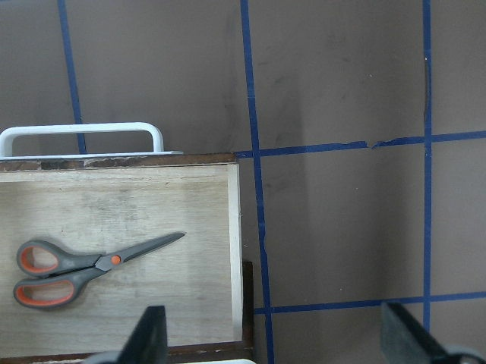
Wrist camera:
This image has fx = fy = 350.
Question: sideways + vertical offset from gripper axis to the white handle
A rough figure will do.
Answer: 253 mm to the left, 88 mm up

Question: Is the scissors less than 200 mm from where the fingers end?
Answer: No

Question: How far forward, along the gripper's axis, is the white handle from the tips of the jaws? A rough figure will do.
Answer: About 207 mm

